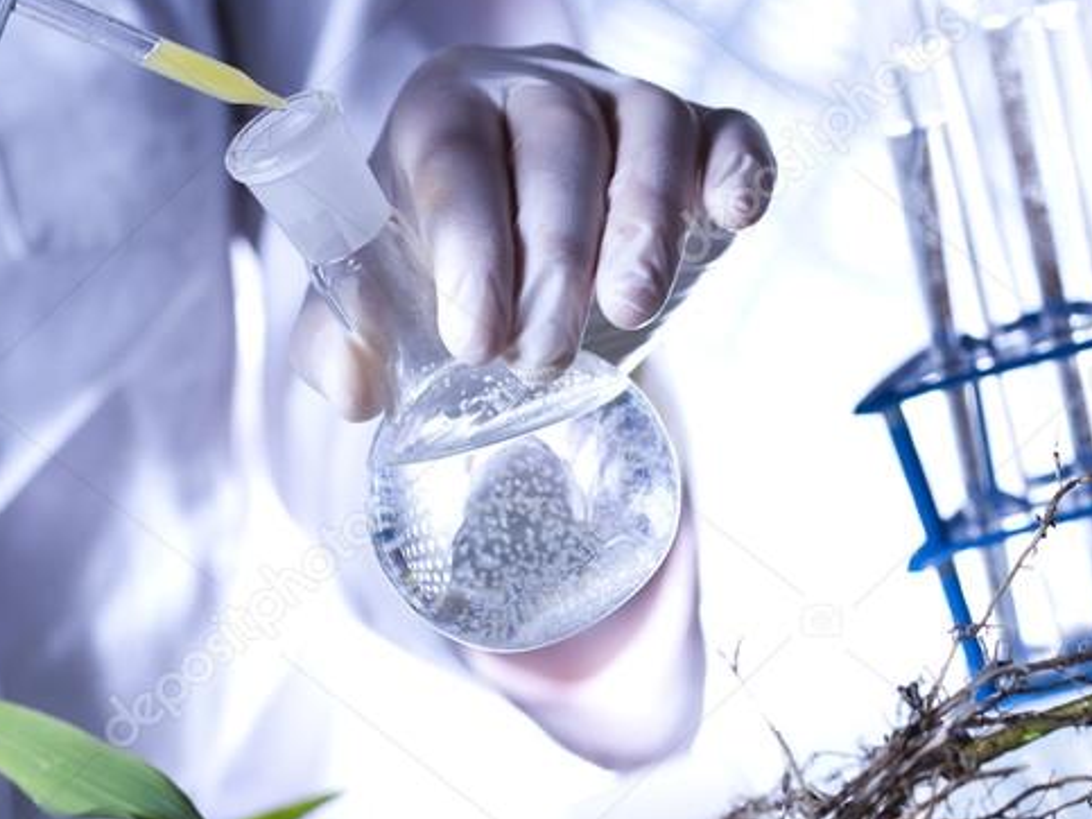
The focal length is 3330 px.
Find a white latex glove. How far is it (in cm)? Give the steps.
Pixel: (548, 207)
Endpoints: (299, 317), (751, 118)
Size in the image = √((751 − 299)² + (317 − 118)²) = 494 px
Actual size ≈ 12.1 cm
Depth = focal length × actual size ÷ size in the image = 3330 × 12.1 ÷ 494 = 81.6 cm
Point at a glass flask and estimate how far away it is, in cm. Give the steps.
Pixel: (471, 433)
Endpoints: (263, 114), (602, 618)
Size in the image = √((602 − 263)² + (618 − 114)²) = 607 px
Actual size ≈ 13.0 cm
Depth = focal length × actual size ÷ size in the image = 3330 × 13.0 ÷ 607 = 71.3 cm
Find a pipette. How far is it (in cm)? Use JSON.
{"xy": [107, 32], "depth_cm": 75.4}
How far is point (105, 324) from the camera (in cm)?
117.0
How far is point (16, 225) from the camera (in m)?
1.16
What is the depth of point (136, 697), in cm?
117.1
